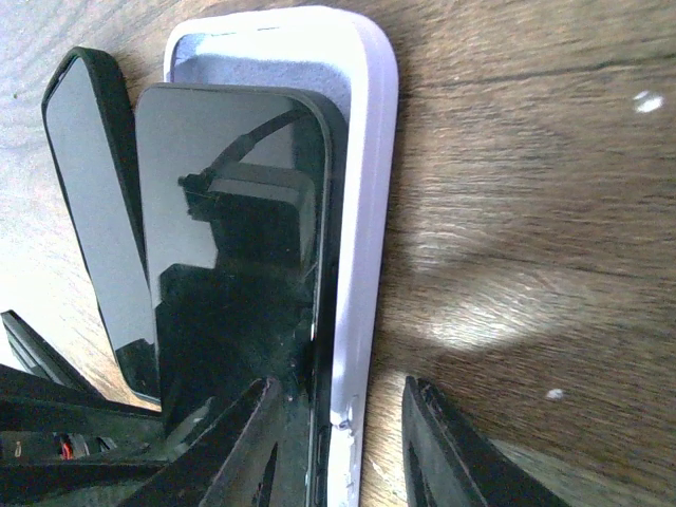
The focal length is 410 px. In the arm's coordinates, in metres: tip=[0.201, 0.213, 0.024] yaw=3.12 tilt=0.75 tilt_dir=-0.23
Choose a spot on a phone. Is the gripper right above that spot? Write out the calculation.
Phone: at (88, 116)
Going straight down, the gripper lands at: (343, 401)
Error right in the image ≈ -0.134 m
Error up in the image ≈ 0.066 m
Image right, in the arm's axes = (cos(yaw), sin(yaw)) = (cos(3.12), sin(3.12)) = (-1.000, 0.022)
Image up, in the arm's axes = (-sin(yaw), cos(yaw)) = (-0.022, -1.000)
Move = error right * image right + error up * image up = -0.134 * (-1.000, 0.022) + 0.066 * (-0.022, -1.000) = (0.133, -0.069) m
Target = tip + move = (0.201, 0.213) + (0.133, -0.069) = (0.334, 0.144) m
Distance to move = sqrt(0.133^2 + (-0.069)^2) = 0.150 m
Lined up (within 0.02 m)? 0.150 >= 0.02, so no
